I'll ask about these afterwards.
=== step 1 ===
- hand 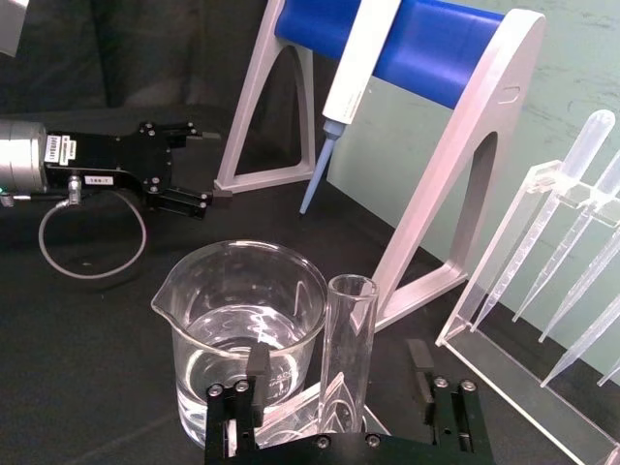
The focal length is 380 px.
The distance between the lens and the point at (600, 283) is 61 cm.
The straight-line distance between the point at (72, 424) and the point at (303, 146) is 44 cm.
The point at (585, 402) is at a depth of 34 cm.
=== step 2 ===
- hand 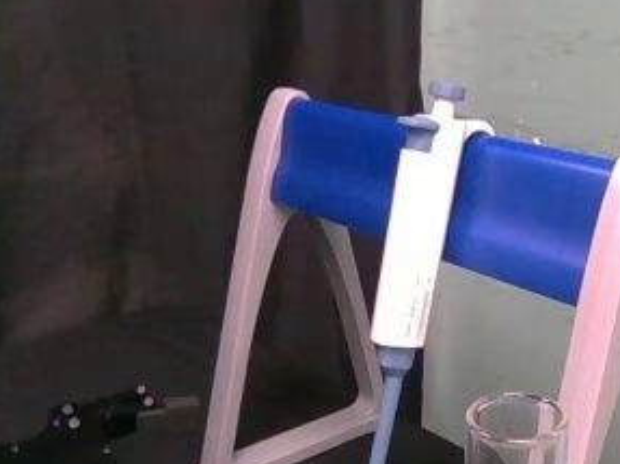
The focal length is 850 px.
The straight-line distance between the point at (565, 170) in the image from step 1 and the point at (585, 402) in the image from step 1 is 22 cm.
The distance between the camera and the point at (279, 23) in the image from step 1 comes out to 44 cm.
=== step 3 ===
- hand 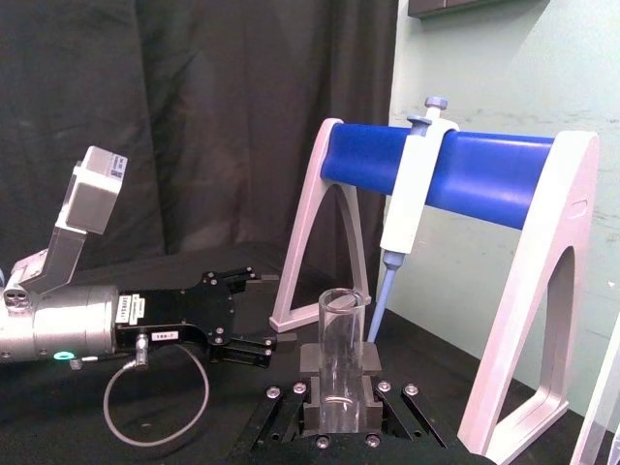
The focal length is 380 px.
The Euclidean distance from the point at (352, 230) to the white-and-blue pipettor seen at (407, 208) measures 21 cm.
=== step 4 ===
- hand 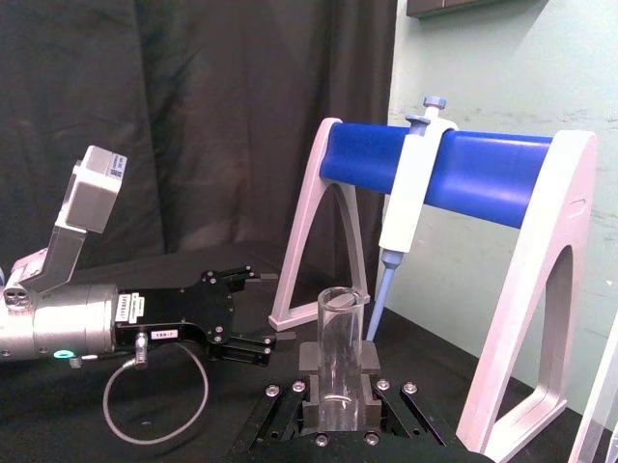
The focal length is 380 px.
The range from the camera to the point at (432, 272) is 87 cm.
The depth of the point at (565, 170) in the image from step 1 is 26 cm.
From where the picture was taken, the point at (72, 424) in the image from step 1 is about 26 cm away.
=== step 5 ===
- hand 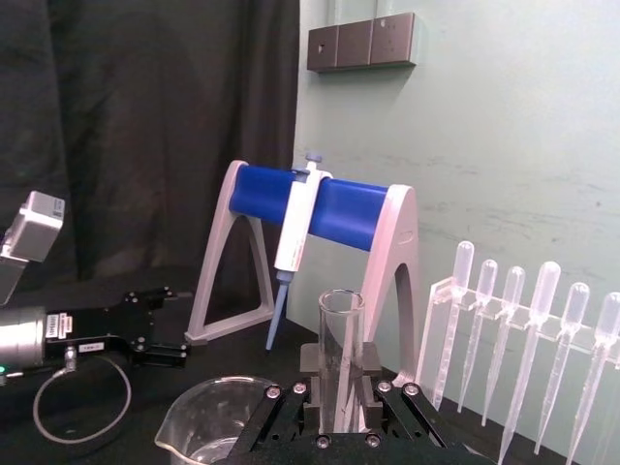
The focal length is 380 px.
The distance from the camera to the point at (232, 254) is 100 cm.
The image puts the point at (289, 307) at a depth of 112 cm.
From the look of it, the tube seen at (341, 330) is 14 cm from the camera.
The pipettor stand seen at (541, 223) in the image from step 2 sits 40 cm from the camera.
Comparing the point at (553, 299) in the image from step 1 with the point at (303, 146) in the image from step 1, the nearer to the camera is the point at (303, 146) in the image from step 1.
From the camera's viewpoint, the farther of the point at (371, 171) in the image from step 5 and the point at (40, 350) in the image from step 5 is the point at (371, 171) in the image from step 5.
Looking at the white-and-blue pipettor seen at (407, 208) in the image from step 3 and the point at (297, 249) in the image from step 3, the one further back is the point at (297, 249) in the image from step 3.
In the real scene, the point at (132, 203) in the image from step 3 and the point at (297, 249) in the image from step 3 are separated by 37 cm, point to point.
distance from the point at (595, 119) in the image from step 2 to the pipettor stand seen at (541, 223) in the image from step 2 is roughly 48 cm
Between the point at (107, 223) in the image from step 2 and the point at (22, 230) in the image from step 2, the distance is 8 cm.
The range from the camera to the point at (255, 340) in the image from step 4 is 33 cm.
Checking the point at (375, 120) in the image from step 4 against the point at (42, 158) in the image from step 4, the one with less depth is the point at (42, 158) in the image from step 4.
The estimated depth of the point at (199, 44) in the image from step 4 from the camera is 68 cm.
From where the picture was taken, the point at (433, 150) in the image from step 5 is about 77 cm away.
